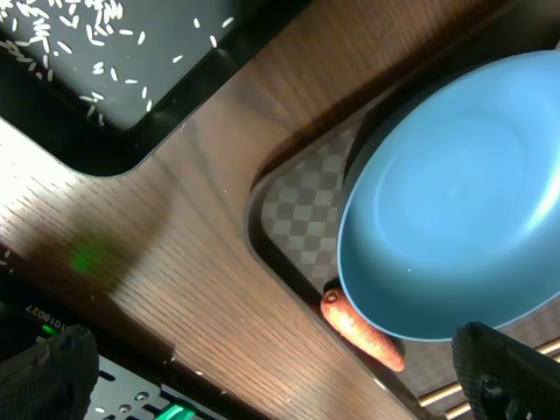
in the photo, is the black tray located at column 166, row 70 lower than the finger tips no
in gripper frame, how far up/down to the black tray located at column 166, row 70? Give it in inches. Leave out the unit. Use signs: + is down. -2.0
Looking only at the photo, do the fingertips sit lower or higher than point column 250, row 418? higher
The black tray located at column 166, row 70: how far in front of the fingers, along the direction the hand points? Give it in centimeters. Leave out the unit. 13.8
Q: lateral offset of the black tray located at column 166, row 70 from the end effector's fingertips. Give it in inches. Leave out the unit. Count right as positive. -2.1
